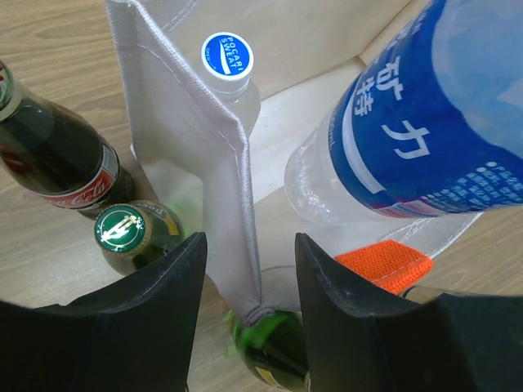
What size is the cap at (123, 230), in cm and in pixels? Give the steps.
Real span ≈ 2.7 cm
Opposite edges: (95, 230), (151, 230)
Span in pixels = 151 - 95 = 56 px
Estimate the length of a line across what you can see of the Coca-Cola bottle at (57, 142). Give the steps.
Real span ≈ 5.1 cm
Opposite edges: (26, 187), (77, 114)
Span in pixels = √((77 - 26)² + (187 - 114)²) = 89 px
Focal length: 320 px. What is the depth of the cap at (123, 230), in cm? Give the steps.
Distance from the camera = focal length × real span / span in pixels = 320 × 2.7 / 56 = 15.4 cm
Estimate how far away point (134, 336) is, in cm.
6.7
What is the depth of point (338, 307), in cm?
6.5
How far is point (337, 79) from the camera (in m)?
0.428
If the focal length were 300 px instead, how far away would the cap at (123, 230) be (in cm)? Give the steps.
Distance from the camera = focal length × real span / span in pixels = 300 × 2.7 / 56 = 14.5 cm
